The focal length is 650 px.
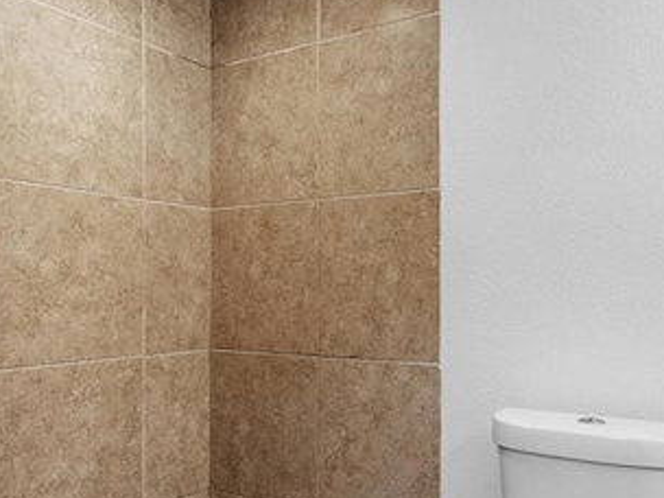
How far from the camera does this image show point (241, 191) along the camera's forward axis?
181 cm

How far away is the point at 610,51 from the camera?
1.27 metres

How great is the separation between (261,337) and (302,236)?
0.97 ft

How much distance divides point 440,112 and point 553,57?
270mm

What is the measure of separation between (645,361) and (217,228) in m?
1.17

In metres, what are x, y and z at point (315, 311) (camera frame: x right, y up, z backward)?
(-0.04, -0.16, -1.63)

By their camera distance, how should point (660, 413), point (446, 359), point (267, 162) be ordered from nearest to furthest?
point (660, 413) < point (446, 359) < point (267, 162)

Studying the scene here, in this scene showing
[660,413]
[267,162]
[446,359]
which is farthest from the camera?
[267,162]

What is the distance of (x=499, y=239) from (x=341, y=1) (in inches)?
28.2

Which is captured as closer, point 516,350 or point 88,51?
point 516,350

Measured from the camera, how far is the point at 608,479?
1058 millimetres

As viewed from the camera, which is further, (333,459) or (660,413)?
(333,459)

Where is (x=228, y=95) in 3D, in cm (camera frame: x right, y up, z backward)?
(-28, 42, -186)

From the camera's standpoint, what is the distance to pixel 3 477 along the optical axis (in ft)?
4.55

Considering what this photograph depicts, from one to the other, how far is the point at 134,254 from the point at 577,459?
1.14m

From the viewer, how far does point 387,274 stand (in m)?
1.52

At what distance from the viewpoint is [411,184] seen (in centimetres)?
150

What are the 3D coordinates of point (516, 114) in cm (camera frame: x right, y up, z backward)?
(40, 29, -138)

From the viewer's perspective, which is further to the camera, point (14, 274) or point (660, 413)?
point (14, 274)

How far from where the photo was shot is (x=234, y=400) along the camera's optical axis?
1.78 m

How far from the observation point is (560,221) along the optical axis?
4.29 ft

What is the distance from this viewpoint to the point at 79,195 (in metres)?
1.56

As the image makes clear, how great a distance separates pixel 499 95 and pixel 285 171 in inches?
23.1
